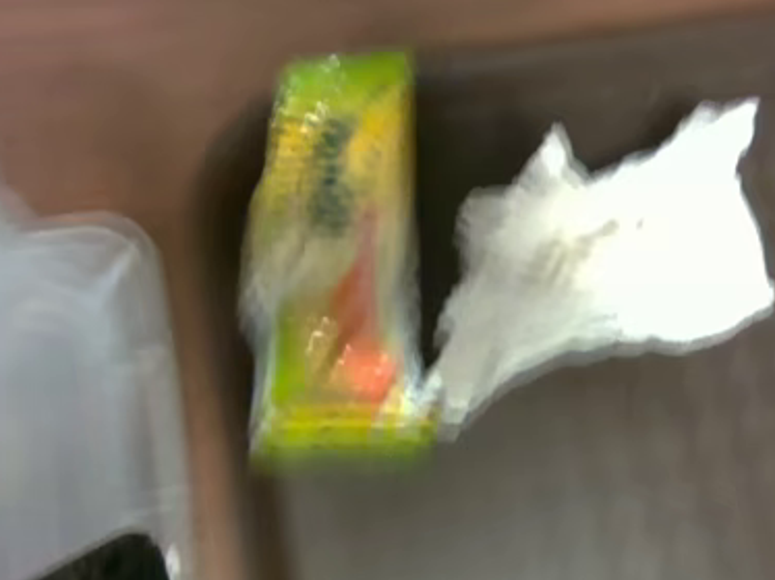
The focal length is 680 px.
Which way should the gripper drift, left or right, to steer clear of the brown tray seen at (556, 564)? left
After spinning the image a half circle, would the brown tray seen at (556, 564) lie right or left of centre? left
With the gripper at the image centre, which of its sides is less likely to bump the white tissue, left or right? left
